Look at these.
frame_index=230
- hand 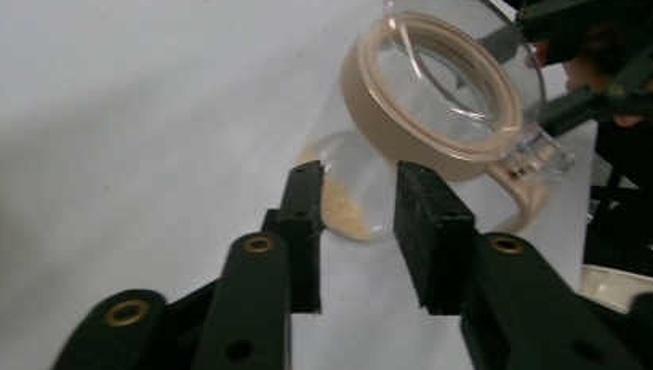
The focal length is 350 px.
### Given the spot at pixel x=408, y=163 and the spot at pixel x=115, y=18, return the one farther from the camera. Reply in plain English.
My answer is the spot at pixel x=115, y=18.

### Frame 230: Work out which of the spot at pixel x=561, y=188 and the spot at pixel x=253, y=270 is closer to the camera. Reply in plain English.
The spot at pixel x=253, y=270 is in front.

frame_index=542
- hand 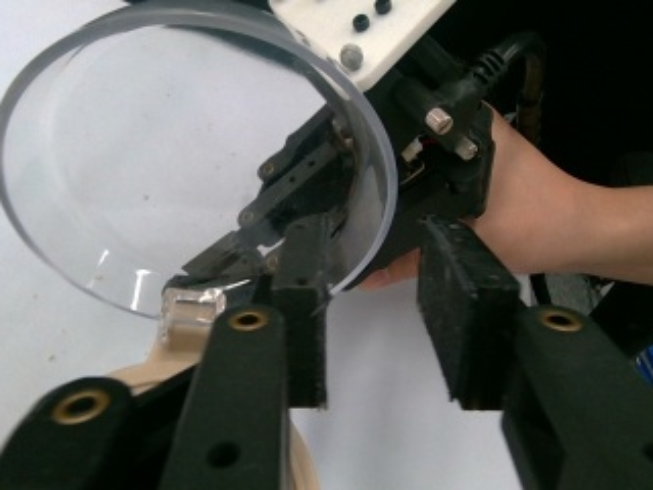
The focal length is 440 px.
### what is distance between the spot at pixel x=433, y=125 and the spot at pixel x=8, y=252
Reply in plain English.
About 8.4 inches, straight-line.

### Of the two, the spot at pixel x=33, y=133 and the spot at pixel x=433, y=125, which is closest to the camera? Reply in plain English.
That's the spot at pixel x=33, y=133.

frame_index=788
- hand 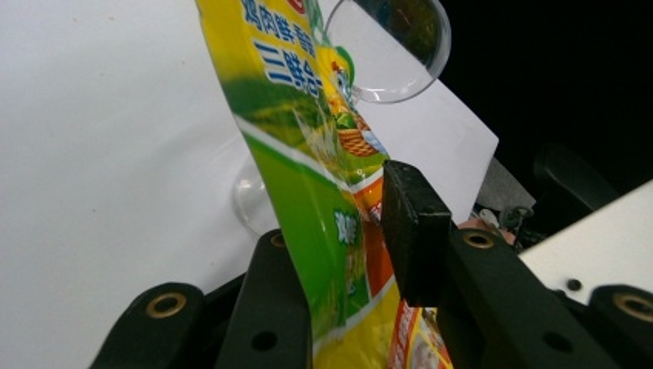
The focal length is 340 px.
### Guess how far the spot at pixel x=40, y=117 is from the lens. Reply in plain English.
Looks like 9.4 inches.

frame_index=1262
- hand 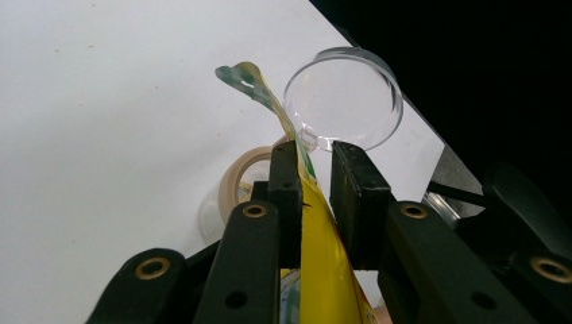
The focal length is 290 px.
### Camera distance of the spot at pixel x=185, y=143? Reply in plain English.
11.5 inches.

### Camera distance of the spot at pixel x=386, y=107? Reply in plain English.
I'd say 7.6 inches.

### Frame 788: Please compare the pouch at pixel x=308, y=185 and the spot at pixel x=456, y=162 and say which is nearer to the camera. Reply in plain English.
The pouch at pixel x=308, y=185, by the look of it.

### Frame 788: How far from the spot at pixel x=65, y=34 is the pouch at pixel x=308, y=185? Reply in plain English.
It comes to 12.4 inches.

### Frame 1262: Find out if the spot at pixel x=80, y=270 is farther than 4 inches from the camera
yes

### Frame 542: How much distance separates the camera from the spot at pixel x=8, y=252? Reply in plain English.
I'd estimate 8.8 inches.

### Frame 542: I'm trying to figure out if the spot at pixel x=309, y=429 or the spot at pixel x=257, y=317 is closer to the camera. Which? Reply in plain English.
The spot at pixel x=257, y=317 is in front.

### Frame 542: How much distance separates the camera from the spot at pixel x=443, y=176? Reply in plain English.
Depth: 6.1 inches.

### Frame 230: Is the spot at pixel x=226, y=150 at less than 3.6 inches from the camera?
no

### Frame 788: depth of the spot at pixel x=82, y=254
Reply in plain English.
Depth: 8.5 inches.

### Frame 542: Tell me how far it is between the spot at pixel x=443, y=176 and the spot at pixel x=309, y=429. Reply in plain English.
I get 5.5 inches.

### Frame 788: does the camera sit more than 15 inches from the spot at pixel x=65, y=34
no

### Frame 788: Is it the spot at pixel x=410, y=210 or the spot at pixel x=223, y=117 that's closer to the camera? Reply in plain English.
The spot at pixel x=410, y=210 is the nearer one.

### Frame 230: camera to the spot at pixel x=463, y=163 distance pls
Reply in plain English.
Roughly 5.4 inches from the viewpoint.

